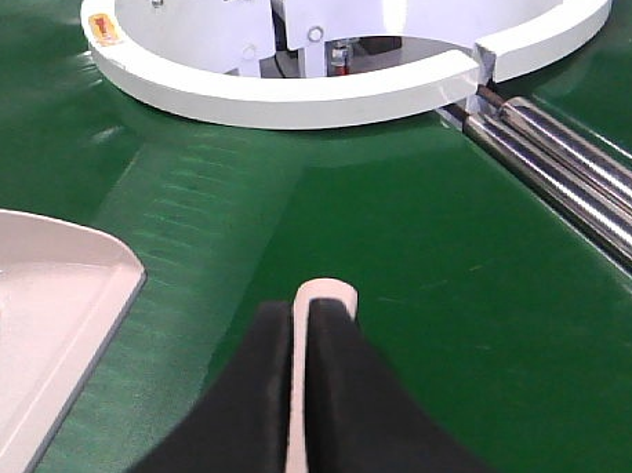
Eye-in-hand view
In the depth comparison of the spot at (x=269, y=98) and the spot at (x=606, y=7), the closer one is the spot at (x=269, y=98).
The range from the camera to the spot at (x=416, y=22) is 44.4 inches.
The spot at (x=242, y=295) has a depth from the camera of 19.5 inches.
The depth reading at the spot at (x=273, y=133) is 25.0 inches.
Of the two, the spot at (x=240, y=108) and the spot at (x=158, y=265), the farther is the spot at (x=240, y=108).
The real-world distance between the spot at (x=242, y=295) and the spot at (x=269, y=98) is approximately 8.3 inches.
